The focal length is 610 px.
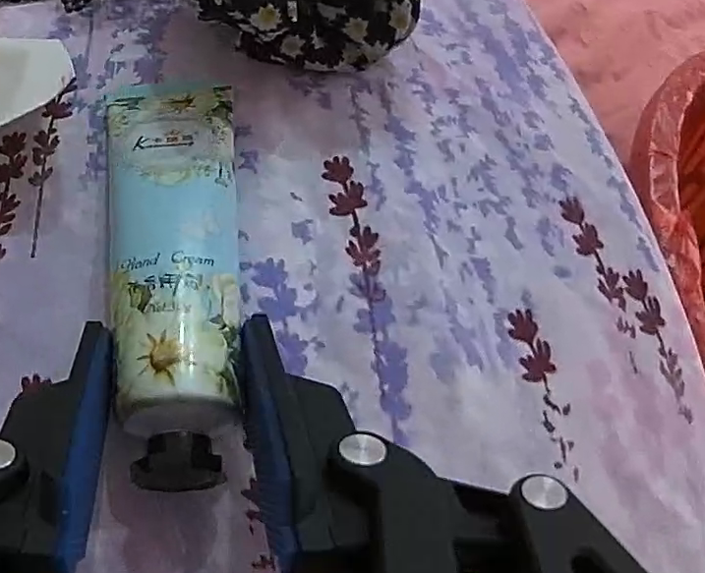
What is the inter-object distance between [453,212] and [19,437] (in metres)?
0.125

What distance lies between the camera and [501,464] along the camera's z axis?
134 mm

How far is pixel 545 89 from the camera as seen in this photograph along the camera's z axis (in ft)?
0.657

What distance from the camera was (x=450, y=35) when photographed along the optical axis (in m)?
0.209

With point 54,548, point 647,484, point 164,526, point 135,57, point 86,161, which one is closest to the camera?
point 54,548

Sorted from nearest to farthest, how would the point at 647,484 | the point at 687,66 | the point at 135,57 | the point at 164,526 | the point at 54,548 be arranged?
the point at 54,548
the point at 164,526
the point at 647,484
the point at 135,57
the point at 687,66

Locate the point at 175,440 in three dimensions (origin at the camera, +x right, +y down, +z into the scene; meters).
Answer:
(-0.031, 0.030, 0.108)

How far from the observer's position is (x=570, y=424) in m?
0.142

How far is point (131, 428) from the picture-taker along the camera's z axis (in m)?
0.106

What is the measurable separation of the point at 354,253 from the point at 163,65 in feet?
0.298

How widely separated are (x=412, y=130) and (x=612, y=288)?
7.6cm

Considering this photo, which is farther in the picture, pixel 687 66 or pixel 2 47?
pixel 687 66

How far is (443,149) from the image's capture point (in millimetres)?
178

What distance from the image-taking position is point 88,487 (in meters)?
0.080

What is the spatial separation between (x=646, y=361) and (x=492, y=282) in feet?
0.167

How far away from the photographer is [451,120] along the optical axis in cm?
18.5

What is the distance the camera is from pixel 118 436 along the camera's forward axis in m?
0.118

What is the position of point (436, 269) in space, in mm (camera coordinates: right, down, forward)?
(22, -4, 157)

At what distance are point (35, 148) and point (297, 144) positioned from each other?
3.04 inches

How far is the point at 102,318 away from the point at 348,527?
3.42 inches

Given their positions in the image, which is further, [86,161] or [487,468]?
[86,161]

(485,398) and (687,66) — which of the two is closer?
(485,398)

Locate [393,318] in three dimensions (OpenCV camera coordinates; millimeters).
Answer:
(10, 8, 148)
